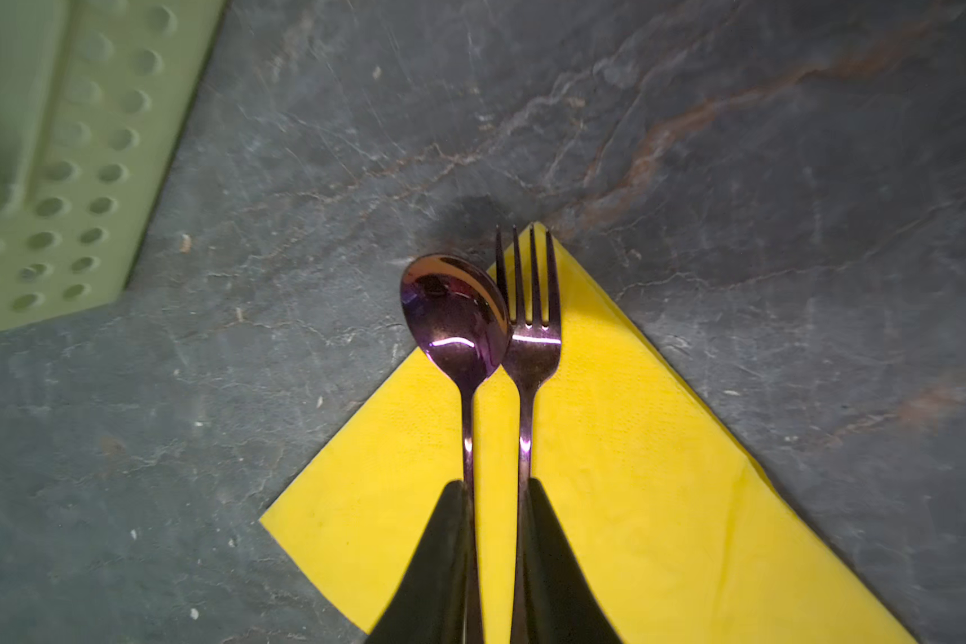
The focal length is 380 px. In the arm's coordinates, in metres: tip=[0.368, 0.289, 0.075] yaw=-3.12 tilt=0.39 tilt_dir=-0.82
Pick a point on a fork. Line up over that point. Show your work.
Fork: at (532, 356)
Spot straight below the gripper: (527, 403)
Gap right in the image ≈ 0.001 m
Gap up in the image ≈ 0.018 m
Image right, in the arm's axes = (cos(yaw), sin(yaw)) = (cos(-3.12), sin(-3.12)) = (-1.000, -0.022)
Image up, in the arm's axes = (-sin(yaw), cos(yaw)) = (0.022, -1.000)
Move = gap right × image right + gap up × image up = 0.001 × (-1.000, -0.022) + 0.018 × (0.022, -1.000) = (-0.001, -0.018) m
Target = tip + move = (0.368, 0.289) + (-0.001, -0.018) = (0.367, 0.271) m
Distance to move = √((-0.001)² + (-0.018)²) = 0.018 m
Already lined up (within 0.02 m)? 0.018 < 0.02, so yes
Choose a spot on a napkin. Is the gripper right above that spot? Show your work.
Napkin: at (702, 563)
Spot straight below the gripper: (527, 403)
Gap right in the image ≈ 0.068 m
Gap up in the image ≈ -0.055 m
Image right, in the arm's axes = (cos(yaw), sin(yaw)) = (cos(-3.12), sin(-3.12)) = (-1.000, -0.022)
Image up, in the arm's axes = (-sin(yaw), cos(yaw)) = (0.022, -1.000)
Move = gap right × image right + gap up × image up = 0.068 × (-1.000, -0.022) + (-0.055) × (0.022, -1.000) = (-0.069, 0.054) m
Target = tip + move = (0.368, 0.289) + (-0.069, 0.054) = (0.299, 0.343) m
Distance to move = √((-0.069)² + 0.054²) = 0.088 m
Lined up (within 0.02 m)? 0.088 ≥ 0.02, so no
